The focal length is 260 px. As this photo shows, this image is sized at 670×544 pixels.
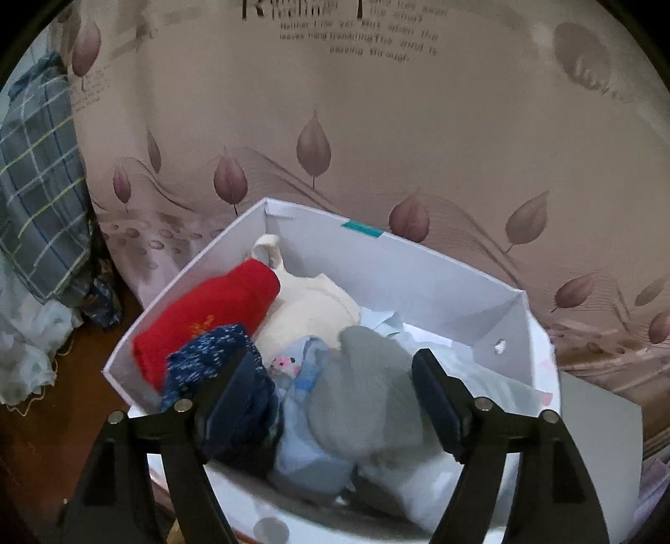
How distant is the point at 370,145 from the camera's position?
27.6cm

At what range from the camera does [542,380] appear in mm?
261

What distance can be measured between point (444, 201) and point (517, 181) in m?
0.10

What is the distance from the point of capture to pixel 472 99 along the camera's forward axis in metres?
0.18

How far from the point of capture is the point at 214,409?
7.0 cm

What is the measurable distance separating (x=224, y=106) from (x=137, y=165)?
23.7 cm

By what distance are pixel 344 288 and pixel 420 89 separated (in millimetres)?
241

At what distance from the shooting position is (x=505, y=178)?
0.759ft

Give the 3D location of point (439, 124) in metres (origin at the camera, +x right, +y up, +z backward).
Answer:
(0.113, 0.172, -0.223)

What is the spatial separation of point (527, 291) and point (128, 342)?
1.599ft

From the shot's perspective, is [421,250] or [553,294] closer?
[421,250]

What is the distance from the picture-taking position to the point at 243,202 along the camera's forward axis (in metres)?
0.41

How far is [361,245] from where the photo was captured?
25.6 centimetres

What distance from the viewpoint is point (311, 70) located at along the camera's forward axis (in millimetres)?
220

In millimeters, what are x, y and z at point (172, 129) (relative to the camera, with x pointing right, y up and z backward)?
(-256, 246, -296)

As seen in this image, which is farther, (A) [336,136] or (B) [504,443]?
(A) [336,136]

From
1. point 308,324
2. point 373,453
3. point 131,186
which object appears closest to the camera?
point 373,453

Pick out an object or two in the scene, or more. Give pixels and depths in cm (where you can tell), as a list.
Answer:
- grey underwear (360, 398)
- red roll (210, 301): 16.4 cm
- white shoe box (419, 268): 24.9 cm
- light blue garment (302, 452)
